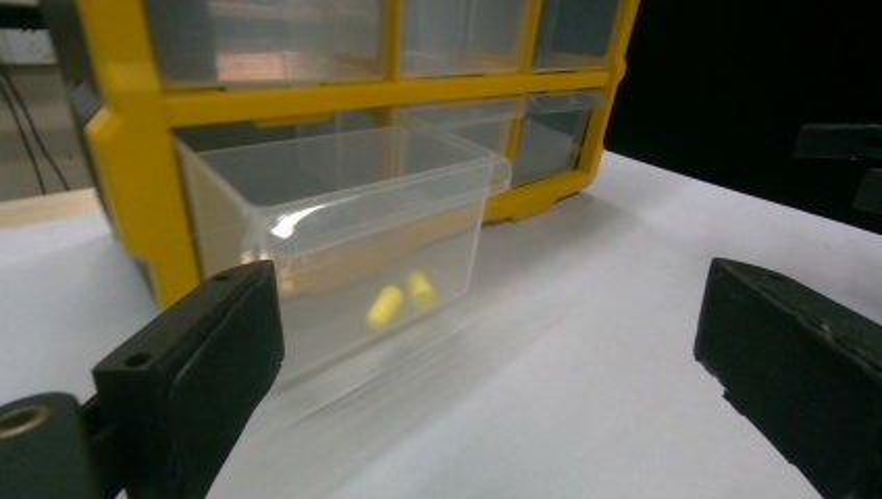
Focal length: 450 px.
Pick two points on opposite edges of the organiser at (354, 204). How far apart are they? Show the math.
True size ~ 12.8 cm
Edge pixels: (200, 262), (474, 243)
Apparent size = sqrt((474 - 200)**2 + (262 - 243)**2) = 275 px
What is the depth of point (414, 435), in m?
0.194
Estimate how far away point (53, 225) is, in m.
0.306
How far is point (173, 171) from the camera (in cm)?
18.5
